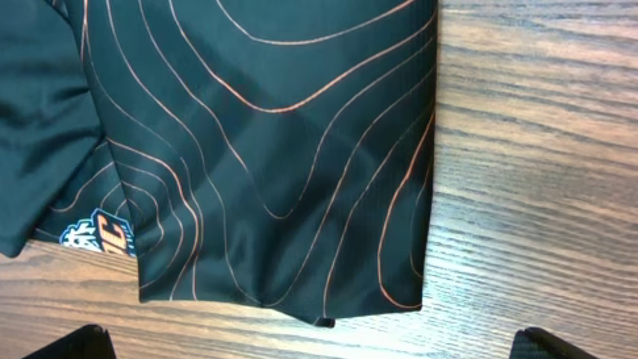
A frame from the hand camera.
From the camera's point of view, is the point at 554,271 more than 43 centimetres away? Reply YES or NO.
NO
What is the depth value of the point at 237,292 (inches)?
Somewhere near 9.1 inches.
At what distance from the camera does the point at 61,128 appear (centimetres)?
About 21.7 centimetres.
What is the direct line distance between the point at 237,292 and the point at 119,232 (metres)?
Somewhere around 0.079 metres.
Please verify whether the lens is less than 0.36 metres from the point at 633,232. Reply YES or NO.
YES
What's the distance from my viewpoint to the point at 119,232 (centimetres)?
I'd say 24.3 centimetres.
